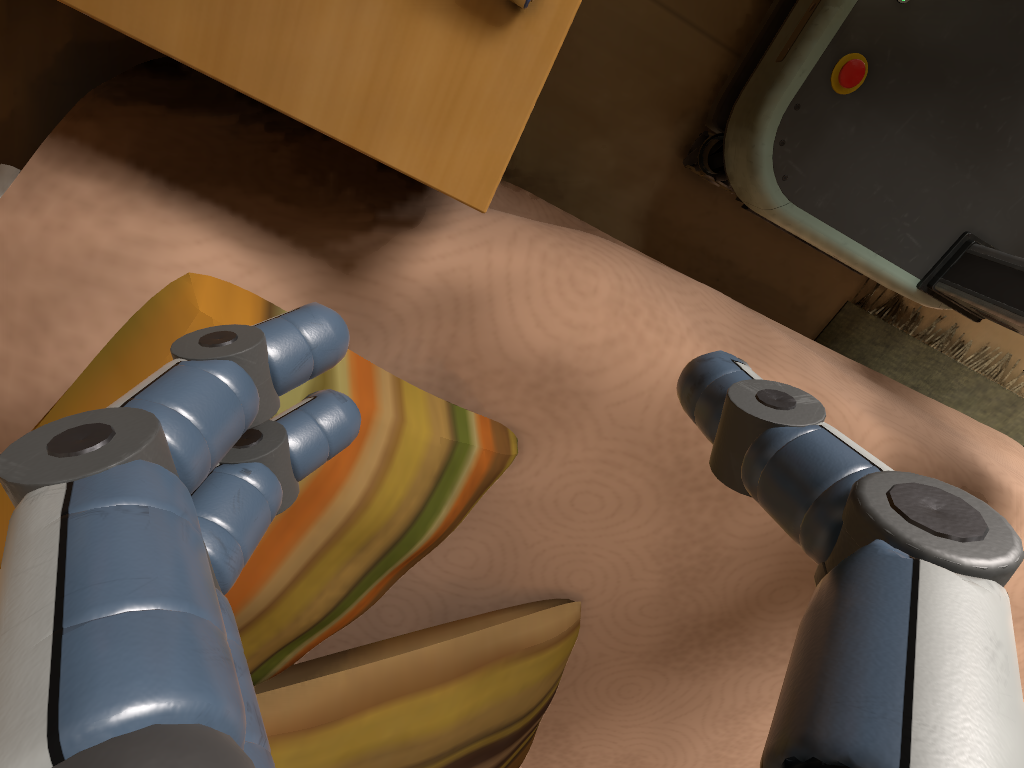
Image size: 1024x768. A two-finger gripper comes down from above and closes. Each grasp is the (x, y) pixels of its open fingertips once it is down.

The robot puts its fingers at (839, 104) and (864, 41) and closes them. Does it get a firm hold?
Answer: Yes

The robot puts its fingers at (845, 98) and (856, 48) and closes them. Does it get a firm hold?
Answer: Yes

